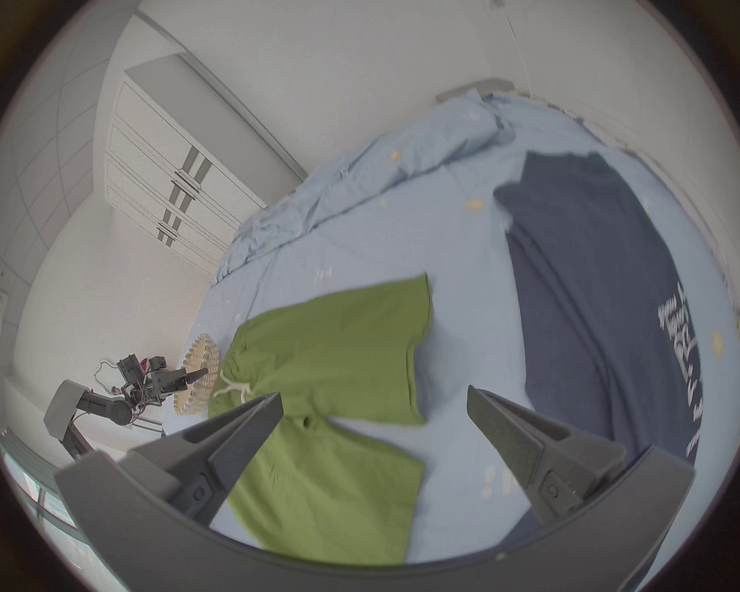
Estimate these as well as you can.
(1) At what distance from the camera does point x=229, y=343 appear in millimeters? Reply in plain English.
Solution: Point x=229, y=343 is at a depth of 539 millimetres.
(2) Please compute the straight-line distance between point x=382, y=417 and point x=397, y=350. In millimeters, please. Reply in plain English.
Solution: Taking depth into account, point x=382, y=417 and point x=397, y=350 are 78 millimetres apart.
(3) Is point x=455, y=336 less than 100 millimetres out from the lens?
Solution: Nope.
